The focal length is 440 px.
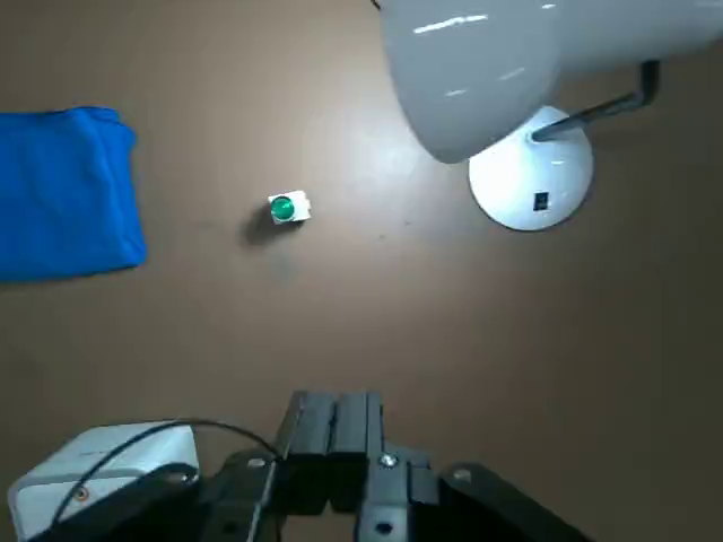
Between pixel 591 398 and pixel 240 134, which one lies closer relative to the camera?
pixel 240 134

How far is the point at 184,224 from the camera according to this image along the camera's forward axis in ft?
1.67

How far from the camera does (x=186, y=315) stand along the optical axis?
52.5 cm

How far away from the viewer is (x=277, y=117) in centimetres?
48.9

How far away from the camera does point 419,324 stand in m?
0.53

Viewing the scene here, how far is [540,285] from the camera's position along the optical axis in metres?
0.52

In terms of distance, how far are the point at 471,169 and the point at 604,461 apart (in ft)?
1.34

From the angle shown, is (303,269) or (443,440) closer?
(303,269)

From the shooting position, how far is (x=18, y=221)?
47.9 centimetres

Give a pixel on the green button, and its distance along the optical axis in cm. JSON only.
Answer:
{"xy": [284, 209], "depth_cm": 43.0}

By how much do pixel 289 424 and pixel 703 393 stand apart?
0.62 meters

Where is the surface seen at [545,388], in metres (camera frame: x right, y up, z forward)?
(0.223, -0.141, 0.539)

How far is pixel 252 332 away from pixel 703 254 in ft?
1.79

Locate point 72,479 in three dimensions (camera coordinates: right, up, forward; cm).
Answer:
(-29.0, -20.3, 43.0)

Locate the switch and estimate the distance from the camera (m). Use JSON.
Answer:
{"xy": [540, 201], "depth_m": 0.485}

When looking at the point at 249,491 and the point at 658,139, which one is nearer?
the point at 249,491

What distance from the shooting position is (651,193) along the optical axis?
1.648ft

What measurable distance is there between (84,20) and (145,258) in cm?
26.4

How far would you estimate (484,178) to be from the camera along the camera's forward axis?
0.49m
